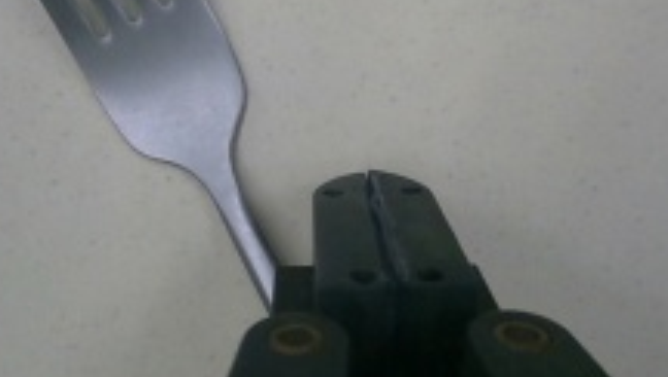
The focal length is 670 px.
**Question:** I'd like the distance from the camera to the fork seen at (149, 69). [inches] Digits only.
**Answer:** 4.5

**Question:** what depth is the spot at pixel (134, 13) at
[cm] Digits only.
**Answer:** 11.5

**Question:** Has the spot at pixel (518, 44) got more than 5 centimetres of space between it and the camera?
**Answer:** Yes

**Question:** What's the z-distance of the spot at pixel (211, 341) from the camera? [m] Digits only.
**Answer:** 0.113

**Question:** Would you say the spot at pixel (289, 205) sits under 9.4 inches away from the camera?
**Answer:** Yes

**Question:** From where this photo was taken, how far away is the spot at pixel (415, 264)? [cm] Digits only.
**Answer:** 7.6

